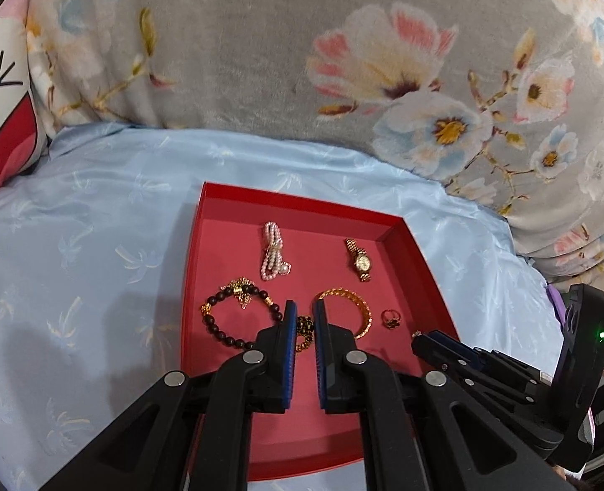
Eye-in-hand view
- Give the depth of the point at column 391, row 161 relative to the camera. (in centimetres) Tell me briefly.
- 42.5 cm from the camera.
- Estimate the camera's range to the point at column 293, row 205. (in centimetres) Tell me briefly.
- Close to 26.9 cm.
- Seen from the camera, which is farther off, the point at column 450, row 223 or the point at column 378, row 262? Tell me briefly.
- The point at column 450, row 223 is deeper.
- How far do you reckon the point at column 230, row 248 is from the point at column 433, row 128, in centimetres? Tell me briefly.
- Looks like 36.4 cm.
